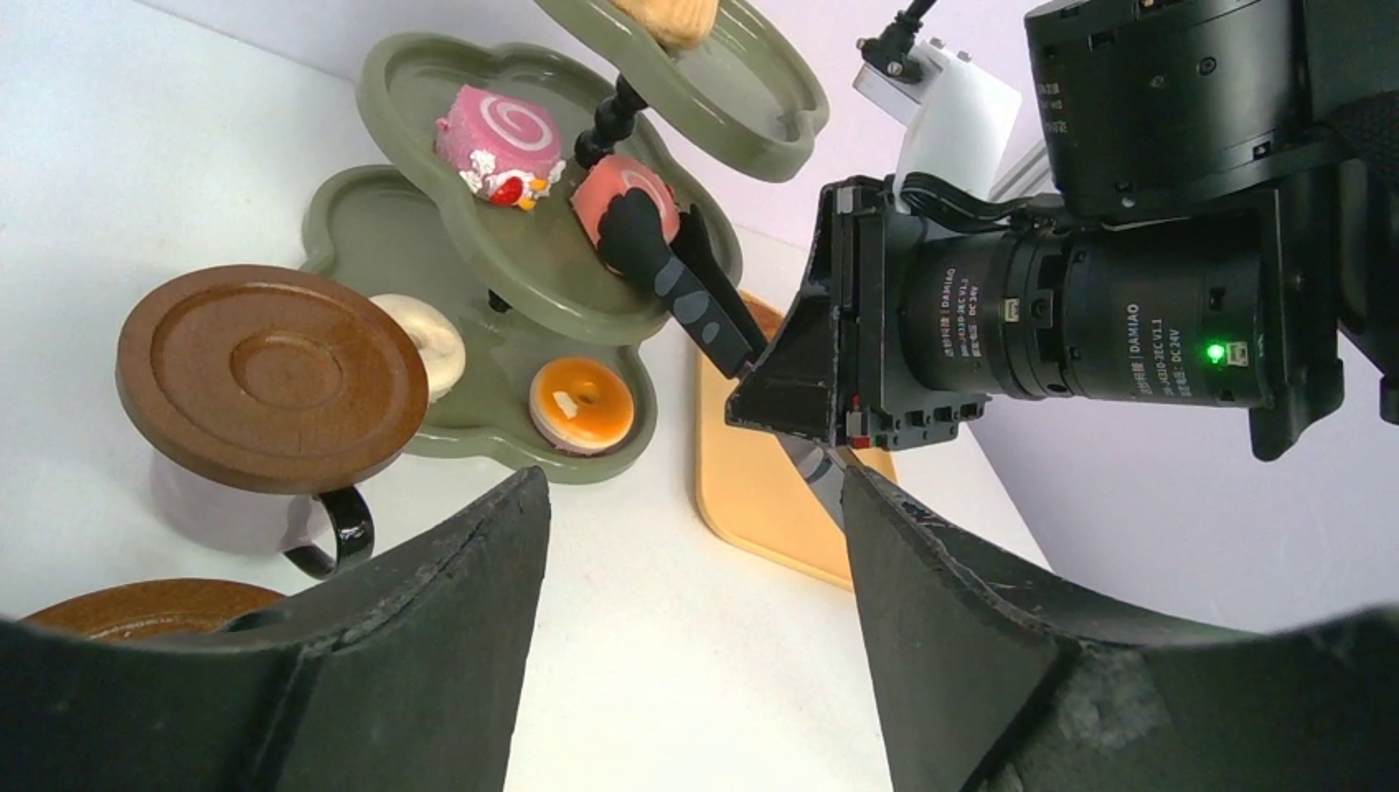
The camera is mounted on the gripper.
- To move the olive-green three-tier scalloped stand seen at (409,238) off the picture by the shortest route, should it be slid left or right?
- Left
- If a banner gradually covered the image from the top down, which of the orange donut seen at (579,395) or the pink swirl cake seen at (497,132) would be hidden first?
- The pink swirl cake
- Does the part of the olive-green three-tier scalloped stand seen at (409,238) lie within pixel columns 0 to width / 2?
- Yes
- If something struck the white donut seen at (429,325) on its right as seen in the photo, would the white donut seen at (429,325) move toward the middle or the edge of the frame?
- The edge
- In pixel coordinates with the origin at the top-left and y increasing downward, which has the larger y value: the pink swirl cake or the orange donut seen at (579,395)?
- The orange donut
